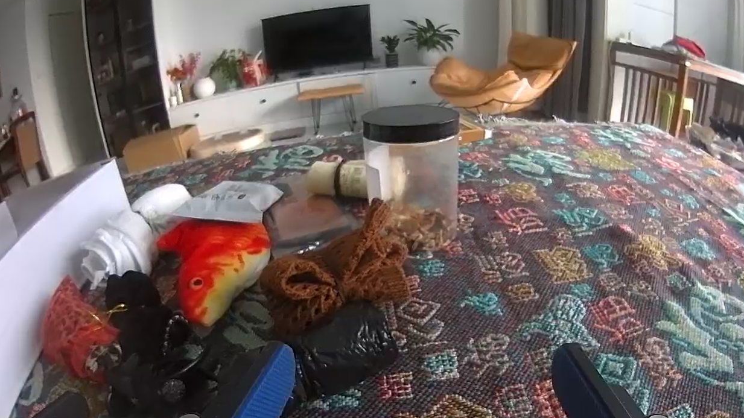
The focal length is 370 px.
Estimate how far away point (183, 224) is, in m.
0.31
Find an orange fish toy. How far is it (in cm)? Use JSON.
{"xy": [224, 256], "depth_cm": 27.6}
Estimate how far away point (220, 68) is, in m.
2.49
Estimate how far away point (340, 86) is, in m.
2.60
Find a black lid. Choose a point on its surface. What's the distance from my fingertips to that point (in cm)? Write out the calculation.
Where the fingertips would meet: pixel (422, 347), depth ≈ 12.9 cm
Black lid: pixel (405, 122), depth ≈ 28.4 cm
Forward = object depth - fingertip depth = 28.4 - 12.9 = 15.5 cm
Right of the fingertips ≈ -1.2 cm
Down from the fingertips ≈ -13.3 cm
Distance = sqrt(forward^2 + right^2 + down^2) = sqrt(15.5^2 + (-1.2)^2 + (-13.3)^2) = 20.5 cm
